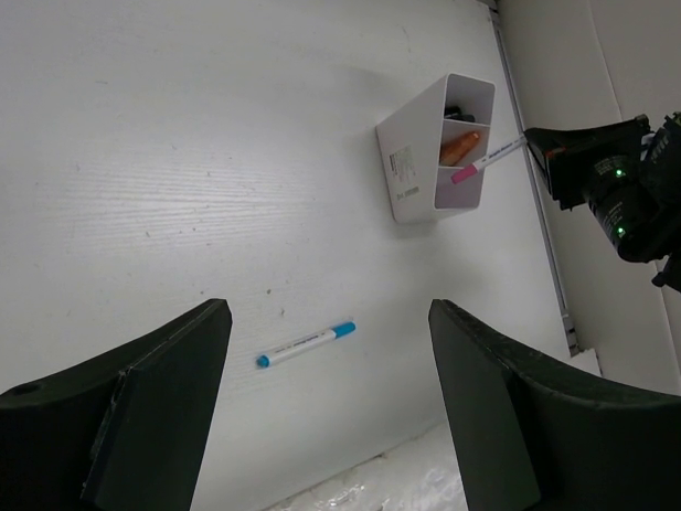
[request] quick q: the spot at (390, 258) under 40 centimetres from the cam? Return a boolean.
[reply] False
[request] quick check: the spot at (117, 415) or the spot at (134, 235) closer to cam?
[reply] The spot at (117, 415).
[request] How distant is the spot at (390, 258) from the spot at (134, 235)?
[reply] 30.5 centimetres.
[request] Give the depth of the spot at (166, 448) relative to the camera.
[reply] 9.6 centimetres.
[request] distance from camera to the spot at (131, 304)?
[reply] 37.9 centimetres.
[request] So how far is the spot at (110, 13) from the spot at (179, 21)?
[reply] 6.6 centimetres.
[request] How far away from the viewer does the spot at (179, 21) sit?
[reply] 45.7 centimetres.
[request] Please give distance of the spot at (131, 304) from the spot at (166, 448).
[reply] 31.8 centimetres.
